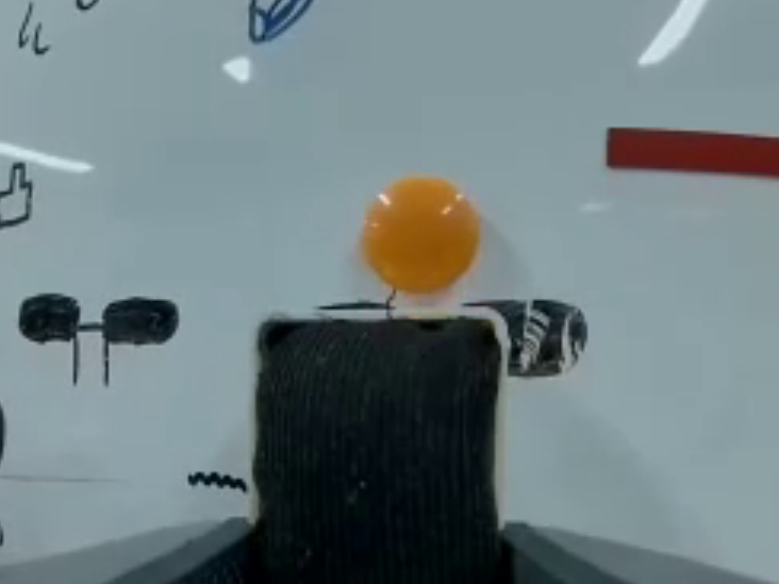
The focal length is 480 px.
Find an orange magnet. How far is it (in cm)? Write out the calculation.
Pixel: (423, 234)
Endpoints: (380, 193), (461, 275)
Size in pixels = sqrt((461 - 380)^2 + (275 - 193)^2) = 115 px
True size ≈ 2.9 cm
Depth = focal length * true size / size in pixels = 480 * 2.9 / 115 = 12.1 cm
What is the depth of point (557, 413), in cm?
11.8
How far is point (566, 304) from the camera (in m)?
0.118
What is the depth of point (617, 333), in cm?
11.5
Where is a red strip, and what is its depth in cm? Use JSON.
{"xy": [630, 148], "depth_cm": 11.3}
